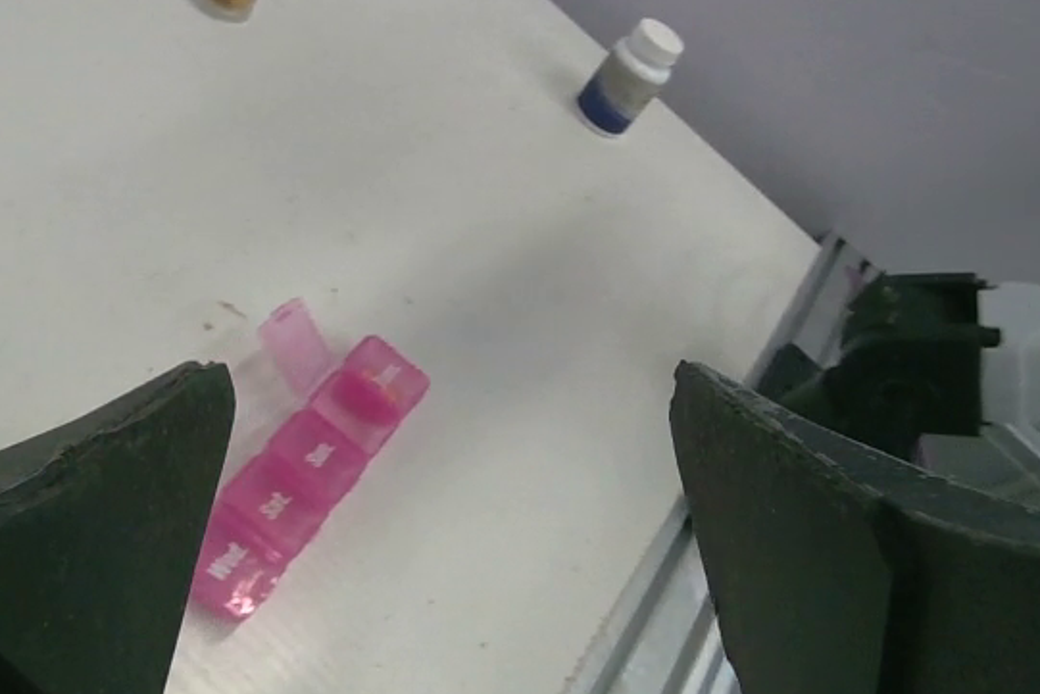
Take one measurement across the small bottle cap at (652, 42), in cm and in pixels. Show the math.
Actual span ≈ 3.8 cm
Edges: (634, 31), (677, 57)
Span in pixels = √((677 − 634)² + (57 − 31)²) = 50 px
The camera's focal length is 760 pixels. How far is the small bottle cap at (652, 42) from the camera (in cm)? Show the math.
Distance from the camera = focal length × actual span / span in pixels = 760 × 3.8 / 50 = 57.8 cm
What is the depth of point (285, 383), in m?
0.359
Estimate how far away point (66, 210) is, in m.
0.360
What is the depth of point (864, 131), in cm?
66.1
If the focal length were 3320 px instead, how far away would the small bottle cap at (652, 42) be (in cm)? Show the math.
Distance from the camera = focal length × actual span / span in pixels = 3320 × 3.8 / 50 = 252.3 cm
